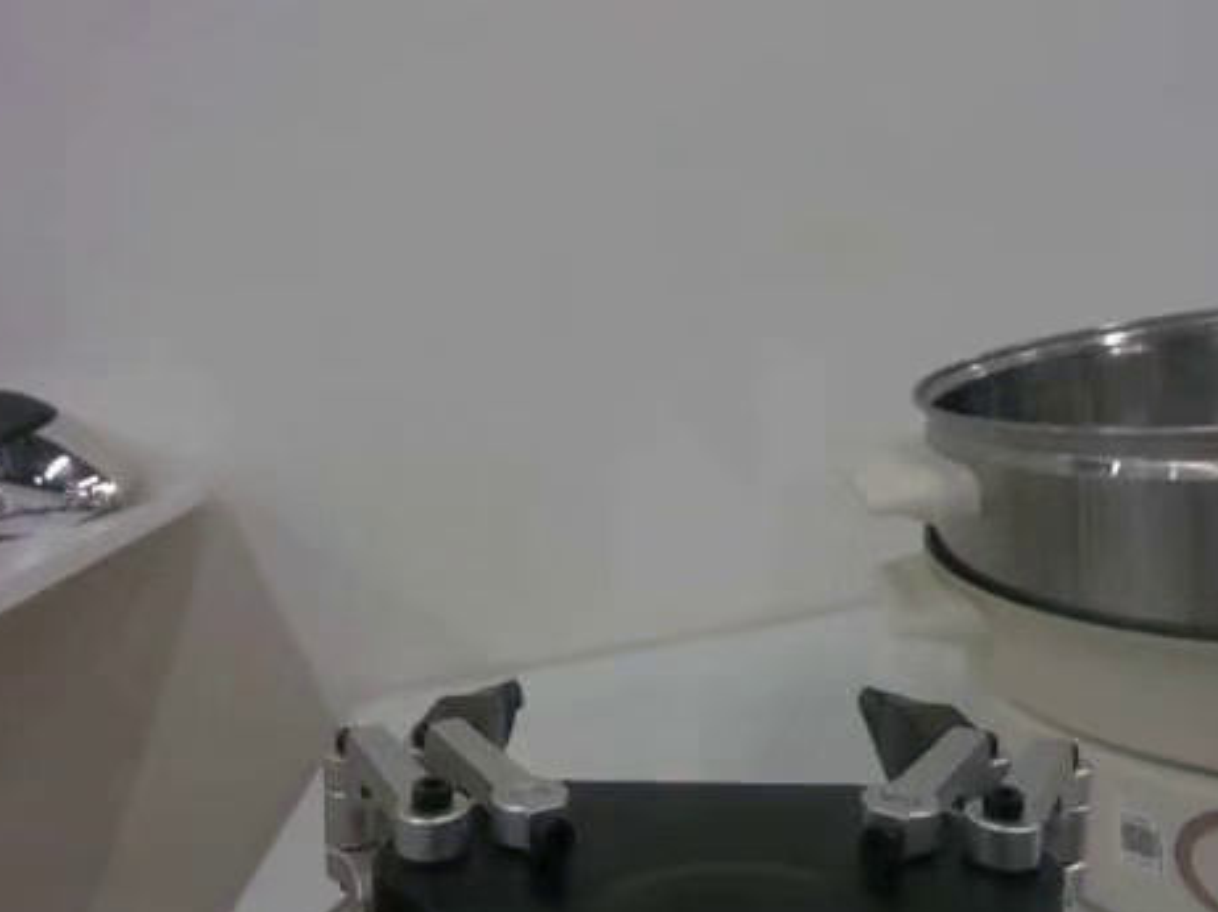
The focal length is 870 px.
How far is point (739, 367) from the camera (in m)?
0.688
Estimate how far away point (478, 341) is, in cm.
67.3
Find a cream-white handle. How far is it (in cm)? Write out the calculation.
Pixel: (910, 483)
Edge pixels: (852, 479), (976, 479)
Span in pixels = 976 - 852 = 124 px
Physical span ≈ 5.5 cm
Depth = focal length · physical span / span in pixels = 870 · 5.5 / 124 = 38.6 cm
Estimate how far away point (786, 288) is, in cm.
67.5
